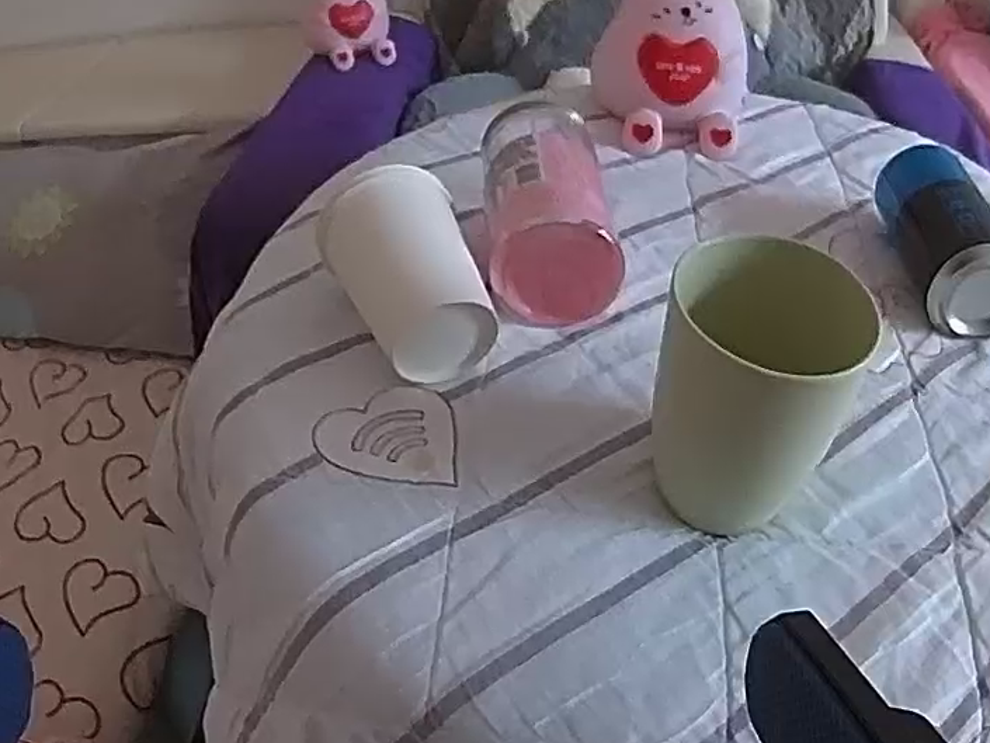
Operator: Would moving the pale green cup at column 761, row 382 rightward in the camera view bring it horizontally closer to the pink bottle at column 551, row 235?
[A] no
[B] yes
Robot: A
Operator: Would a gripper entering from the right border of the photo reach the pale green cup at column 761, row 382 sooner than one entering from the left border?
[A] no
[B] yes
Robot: B
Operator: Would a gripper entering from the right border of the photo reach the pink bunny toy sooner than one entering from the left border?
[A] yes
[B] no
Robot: A
